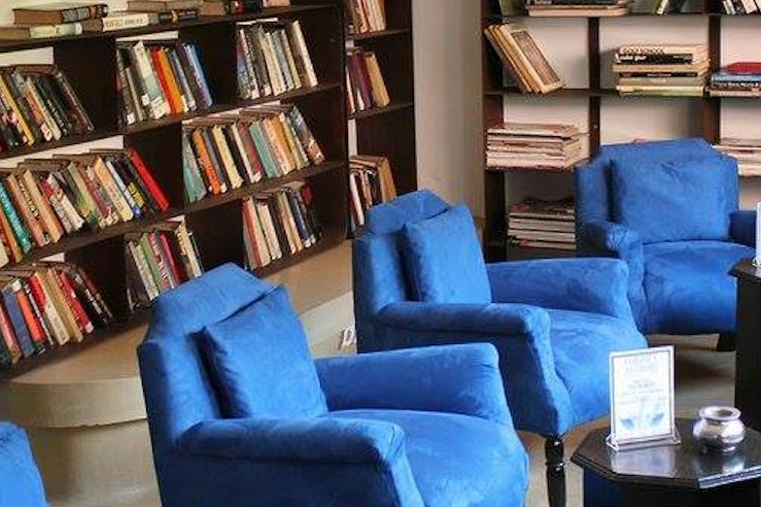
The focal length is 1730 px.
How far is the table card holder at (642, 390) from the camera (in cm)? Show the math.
Opposite edges: (642, 348), (642, 445)
Real size ~ 20.6 cm
Size in pixels = 445 - 348 = 97 px
Depth = focal length * real size / size in pixels = 1730 * 20.6 / 97 = 367.4 cm
